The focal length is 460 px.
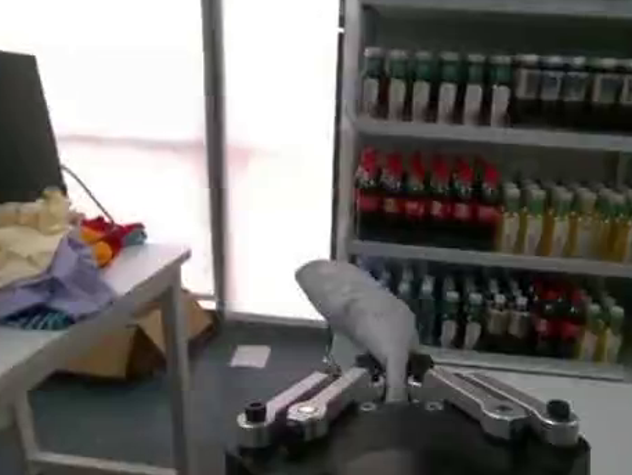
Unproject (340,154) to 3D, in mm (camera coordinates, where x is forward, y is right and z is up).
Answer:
(1256, 72, 226)

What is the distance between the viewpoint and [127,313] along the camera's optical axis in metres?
0.90

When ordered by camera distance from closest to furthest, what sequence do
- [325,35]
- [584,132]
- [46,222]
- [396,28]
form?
[46,222] → [584,132] → [396,28] → [325,35]

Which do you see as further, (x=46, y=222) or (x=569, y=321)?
(x=569, y=321)

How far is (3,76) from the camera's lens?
0.96 m

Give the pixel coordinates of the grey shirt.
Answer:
(361,319)

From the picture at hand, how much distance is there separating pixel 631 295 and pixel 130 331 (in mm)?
1750

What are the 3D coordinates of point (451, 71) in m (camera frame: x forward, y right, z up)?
(1.254, 0.381, 0.465)

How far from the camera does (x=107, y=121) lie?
6.996 ft

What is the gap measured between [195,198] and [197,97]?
1.442ft

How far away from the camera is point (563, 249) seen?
50.33 inches

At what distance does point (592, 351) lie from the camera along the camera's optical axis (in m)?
1.31

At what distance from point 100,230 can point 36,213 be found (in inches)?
9.58

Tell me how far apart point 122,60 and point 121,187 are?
55.3 cm

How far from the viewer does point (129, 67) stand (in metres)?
2.04

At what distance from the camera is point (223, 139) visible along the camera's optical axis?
2027mm

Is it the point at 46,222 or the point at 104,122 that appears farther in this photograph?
the point at 104,122

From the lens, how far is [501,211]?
1.29 metres
